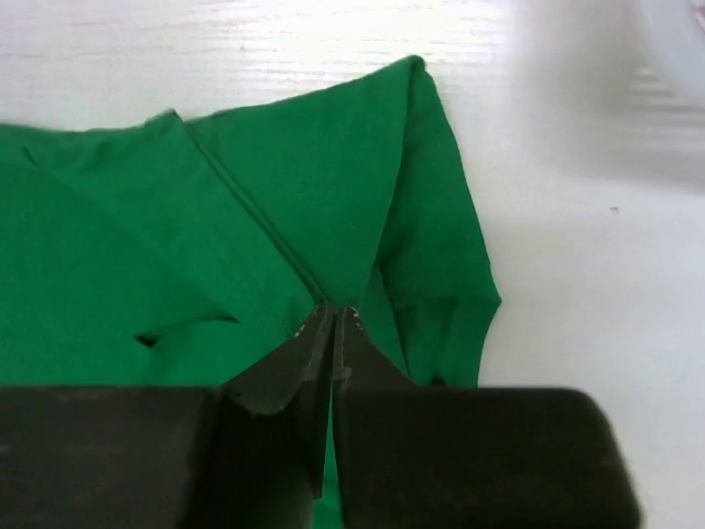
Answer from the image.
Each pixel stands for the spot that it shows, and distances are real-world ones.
[INFO] the point at (398, 36)–the point at (56, 419) distance: 23 centimetres
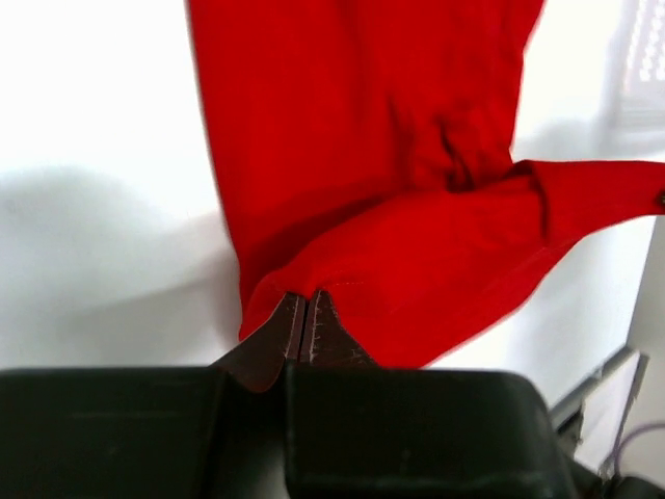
[INFO] the point at (149, 357)–the point at (659, 147) distance: 60 centimetres
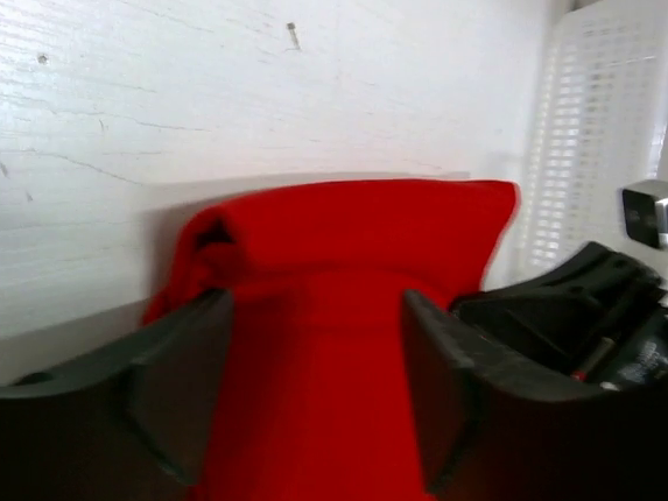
[INFO] the point at (335, 364)–the point at (257, 432) distance: 5 centimetres
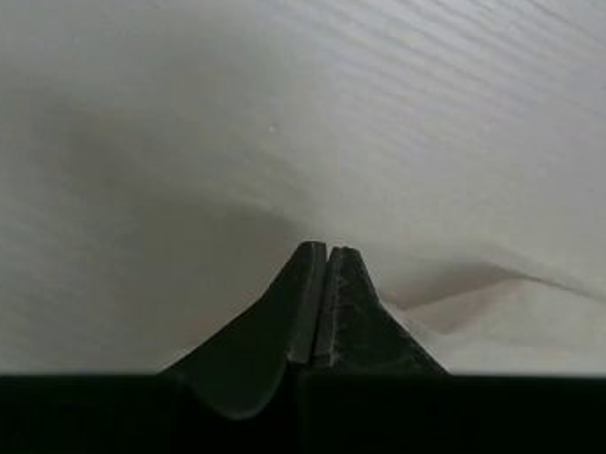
[INFO] the point at (69, 7)–the point at (576, 224) distance: 14 centimetres
